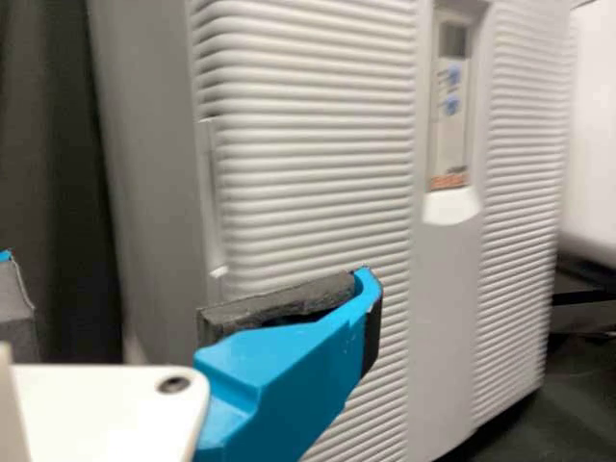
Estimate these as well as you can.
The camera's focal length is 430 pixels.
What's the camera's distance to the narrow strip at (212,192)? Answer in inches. 9.1 in
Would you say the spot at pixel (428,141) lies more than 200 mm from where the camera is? Yes
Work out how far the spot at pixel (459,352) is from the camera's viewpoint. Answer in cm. 32.9 cm
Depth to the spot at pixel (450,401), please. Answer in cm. 33.1 cm
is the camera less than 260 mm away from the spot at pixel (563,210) No
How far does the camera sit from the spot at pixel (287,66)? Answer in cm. 21.6 cm
